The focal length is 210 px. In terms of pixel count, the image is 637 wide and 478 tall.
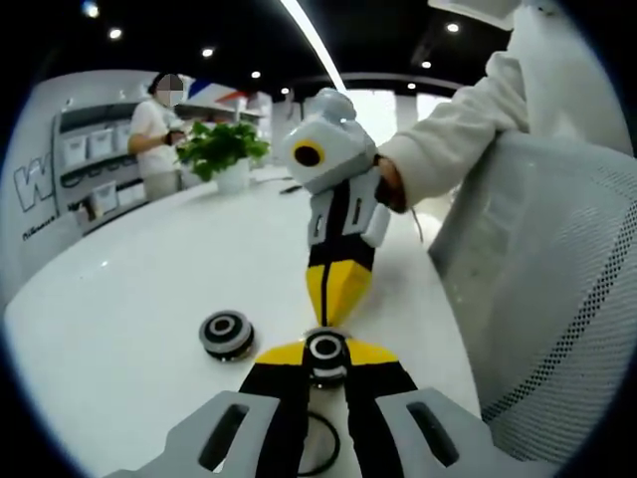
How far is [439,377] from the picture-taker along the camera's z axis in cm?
10.5

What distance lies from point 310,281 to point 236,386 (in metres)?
0.098

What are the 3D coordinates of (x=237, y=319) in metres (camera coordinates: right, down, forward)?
(-0.064, 0.057, 0.143)

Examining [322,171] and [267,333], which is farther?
[322,171]

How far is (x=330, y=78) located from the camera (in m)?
3.545

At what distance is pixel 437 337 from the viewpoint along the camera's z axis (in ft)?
0.454

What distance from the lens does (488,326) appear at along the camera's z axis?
151 mm

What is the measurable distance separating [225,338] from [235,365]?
0.022m

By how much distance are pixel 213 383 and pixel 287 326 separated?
0.077m

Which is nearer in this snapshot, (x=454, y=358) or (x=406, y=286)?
(x=454, y=358)

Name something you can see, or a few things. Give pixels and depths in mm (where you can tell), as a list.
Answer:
- thin black ring [320,444]
- potted plant [224,150]: 640 mm

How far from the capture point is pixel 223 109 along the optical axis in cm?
249.5

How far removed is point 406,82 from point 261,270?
5509mm

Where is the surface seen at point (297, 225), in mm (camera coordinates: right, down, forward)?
(-46, -32, 374)

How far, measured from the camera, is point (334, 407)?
97mm

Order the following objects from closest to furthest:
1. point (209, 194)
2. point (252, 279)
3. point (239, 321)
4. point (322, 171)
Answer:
point (239, 321) → point (322, 171) → point (252, 279) → point (209, 194)

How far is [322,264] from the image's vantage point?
0.164m

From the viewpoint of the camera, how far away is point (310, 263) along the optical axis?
0.573 feet
